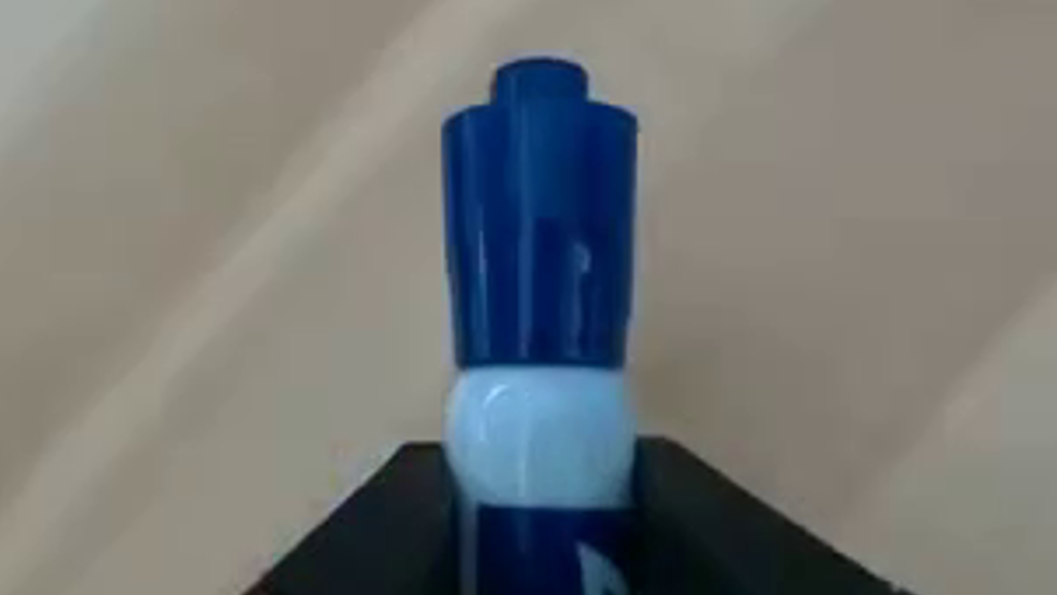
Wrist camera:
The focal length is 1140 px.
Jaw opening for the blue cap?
~0.016m.
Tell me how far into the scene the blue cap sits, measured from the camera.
~0.096m.
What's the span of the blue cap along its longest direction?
~0.027m.
